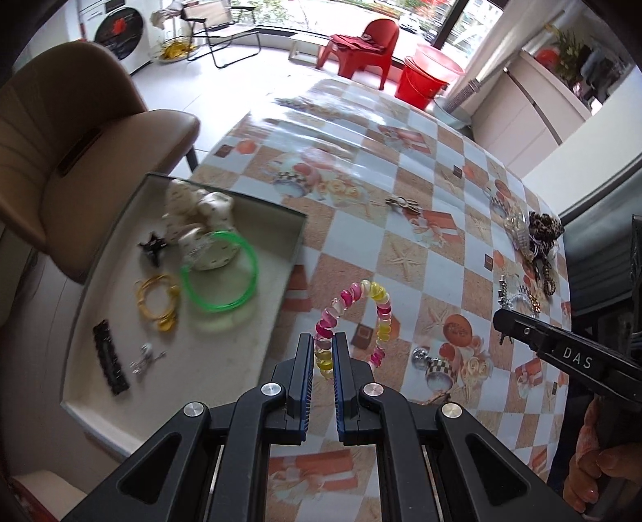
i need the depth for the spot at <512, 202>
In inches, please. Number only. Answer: 16.3
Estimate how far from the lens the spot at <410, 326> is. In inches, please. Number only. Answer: 10.8
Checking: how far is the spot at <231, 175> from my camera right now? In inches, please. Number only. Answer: 11.9
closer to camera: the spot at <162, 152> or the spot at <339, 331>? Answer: spot at <339, 331>
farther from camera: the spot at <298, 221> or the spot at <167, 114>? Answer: spot at <167, 114>
